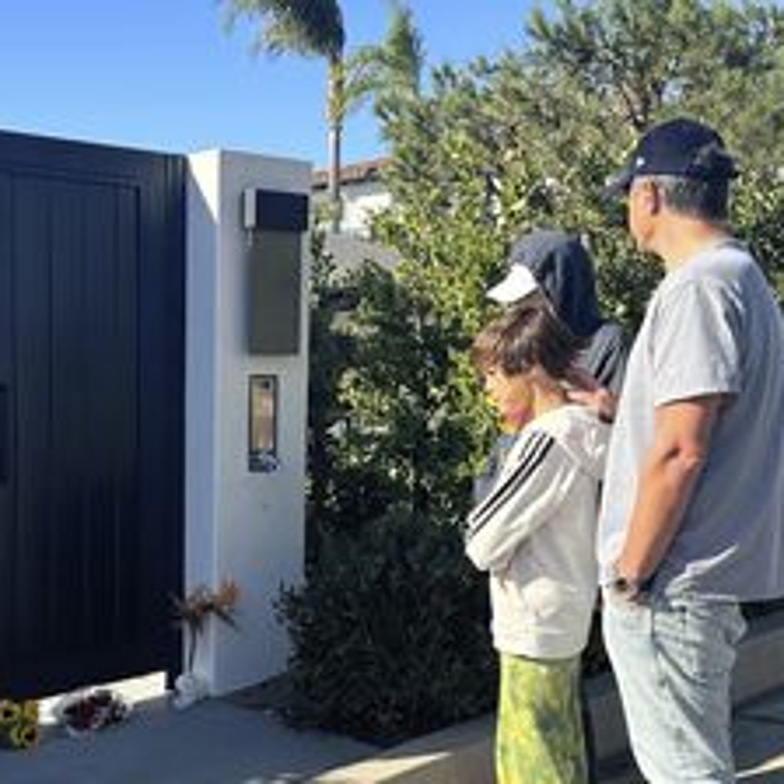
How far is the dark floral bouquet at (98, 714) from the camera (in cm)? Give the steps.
Opposite edges: (57, 722), (125, 700)
Physical size ≈ 25.8 cm
Size in pixels = √((125 − 57)² + (722 − 700)²) = 71 px
Focal length ≈ 1370 px
Distance from the camera = focal length × physical size / size in pixels = 1370 × 25.8 / 71 = 497.8 cm
